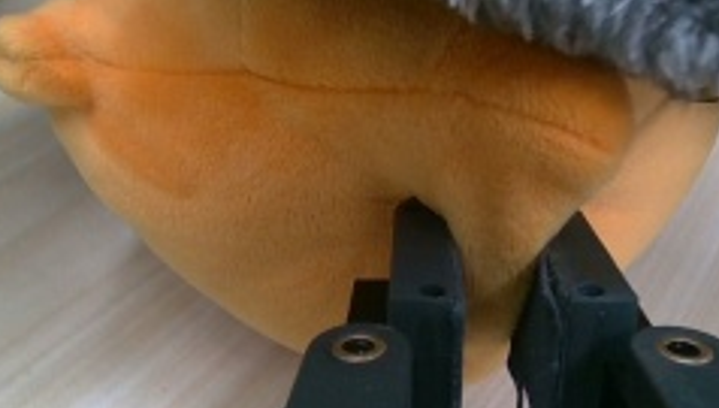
What's the range from the camera to the orange plush toy at (361, 155)?
Approximately 3.8 in.
The surface at (403, 164) is how far from the camera?
Approximately 3.7 in.
Checking: how far is the surface at (430, 403) from the orange plush toy at (361, 155)?
Approximately 1.5 in.
Find which of the surface at (481, 294) and the surface at (273, 361) lies farther from the camera.
The surface at (273, 361).
